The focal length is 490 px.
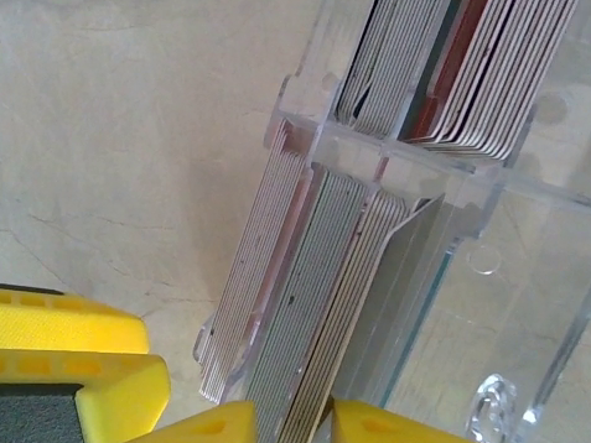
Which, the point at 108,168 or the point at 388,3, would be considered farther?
the point at 108,168

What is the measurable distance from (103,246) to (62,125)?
0.06m

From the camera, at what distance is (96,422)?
0.12 meters

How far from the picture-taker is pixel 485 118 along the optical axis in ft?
0.29

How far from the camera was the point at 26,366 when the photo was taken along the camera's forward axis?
0.401ft

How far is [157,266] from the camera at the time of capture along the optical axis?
0.740 feet

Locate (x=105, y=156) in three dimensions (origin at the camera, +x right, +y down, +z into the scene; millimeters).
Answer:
(-91, -31, 232)

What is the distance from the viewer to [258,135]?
0.21m

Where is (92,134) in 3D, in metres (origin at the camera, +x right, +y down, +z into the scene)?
(-0.098, -0.042, 0.234)

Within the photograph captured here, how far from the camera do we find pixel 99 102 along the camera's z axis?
232 millimetres

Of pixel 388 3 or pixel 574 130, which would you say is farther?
pixel 574 130

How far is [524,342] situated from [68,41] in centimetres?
24.1

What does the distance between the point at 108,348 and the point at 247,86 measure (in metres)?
0.12

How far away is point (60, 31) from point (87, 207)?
0.09 meters

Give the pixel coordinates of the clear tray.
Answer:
[587, 254]

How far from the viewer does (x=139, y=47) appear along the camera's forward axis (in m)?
0.22

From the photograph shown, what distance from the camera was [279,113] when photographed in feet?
0.67

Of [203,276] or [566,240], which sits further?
[203,276]
